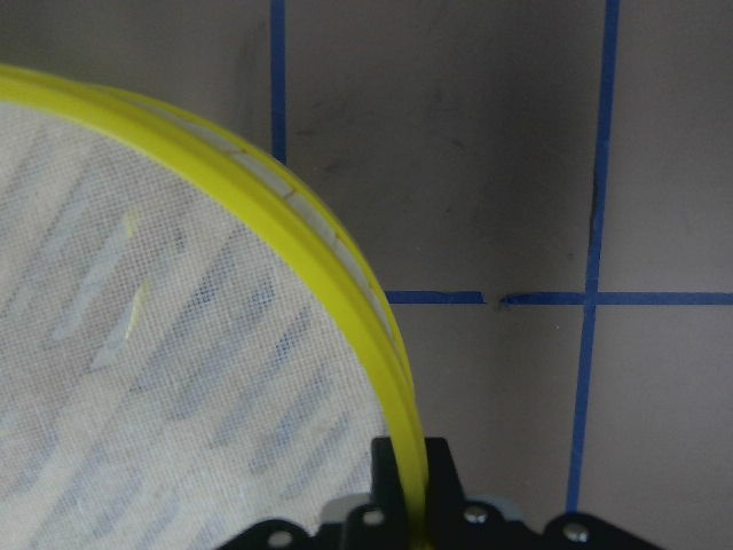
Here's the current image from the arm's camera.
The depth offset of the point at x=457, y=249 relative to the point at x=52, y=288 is 25.4cm.
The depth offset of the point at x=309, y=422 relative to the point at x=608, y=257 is -24.8cm.
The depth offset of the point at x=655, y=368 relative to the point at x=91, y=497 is 26.0cm.
